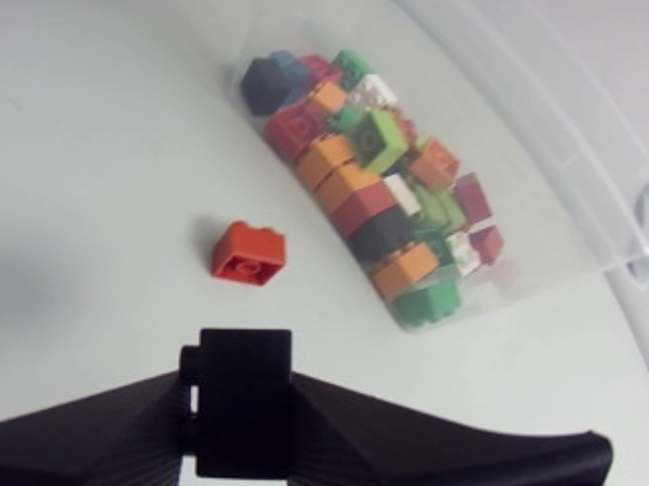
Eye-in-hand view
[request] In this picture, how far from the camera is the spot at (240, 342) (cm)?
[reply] 8.9 cm
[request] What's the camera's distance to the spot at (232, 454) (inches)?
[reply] 3.4 in
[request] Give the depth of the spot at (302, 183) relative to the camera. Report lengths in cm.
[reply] 32.2 cm
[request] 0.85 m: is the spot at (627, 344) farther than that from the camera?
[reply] No
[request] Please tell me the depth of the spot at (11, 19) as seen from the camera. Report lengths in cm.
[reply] 26.0 cm
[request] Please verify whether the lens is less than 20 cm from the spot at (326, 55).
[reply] No
